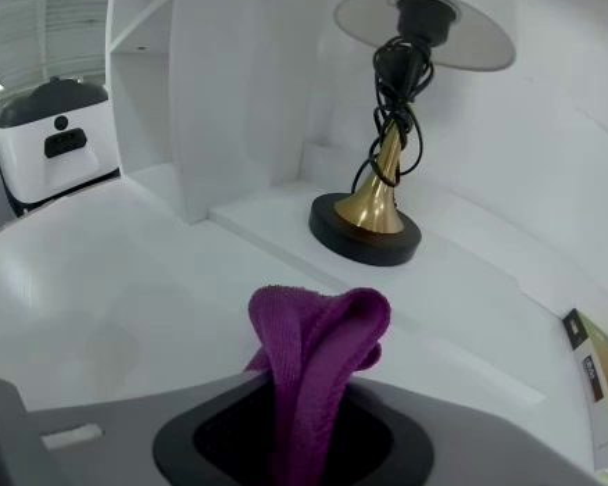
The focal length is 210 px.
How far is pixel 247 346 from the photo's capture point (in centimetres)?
12.8

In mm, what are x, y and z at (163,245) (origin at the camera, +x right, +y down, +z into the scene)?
(-151, -1, 202)

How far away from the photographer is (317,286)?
0.18 metres

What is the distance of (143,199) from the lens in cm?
28.5

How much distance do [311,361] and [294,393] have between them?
0.02 m

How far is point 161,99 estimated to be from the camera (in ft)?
1.10

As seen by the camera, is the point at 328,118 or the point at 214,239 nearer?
the point at 214,239

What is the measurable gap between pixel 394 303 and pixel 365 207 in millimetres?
102

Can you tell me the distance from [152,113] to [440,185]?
1.733 ft

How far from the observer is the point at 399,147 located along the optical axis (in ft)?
0.61

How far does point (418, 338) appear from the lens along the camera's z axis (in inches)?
5.80

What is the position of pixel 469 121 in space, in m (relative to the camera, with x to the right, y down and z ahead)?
(0.220, -0.170, 0.223)

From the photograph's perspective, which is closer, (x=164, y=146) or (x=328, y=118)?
(x=328, y=118)

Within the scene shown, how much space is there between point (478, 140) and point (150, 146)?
56.5 centimetres

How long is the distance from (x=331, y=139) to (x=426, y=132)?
6.02 inches

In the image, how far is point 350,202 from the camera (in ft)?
0.74

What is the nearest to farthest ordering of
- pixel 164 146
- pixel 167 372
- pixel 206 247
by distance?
pixel 167 372
pixel 206 247
pixel 164 146

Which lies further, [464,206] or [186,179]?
[464,206]

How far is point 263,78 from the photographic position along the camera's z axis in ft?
0.75

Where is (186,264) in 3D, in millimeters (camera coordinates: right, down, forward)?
(-112, 19, 184)

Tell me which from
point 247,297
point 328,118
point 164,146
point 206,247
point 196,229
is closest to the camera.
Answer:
point 247,297

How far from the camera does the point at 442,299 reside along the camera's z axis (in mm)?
176

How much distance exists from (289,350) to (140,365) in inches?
4.16
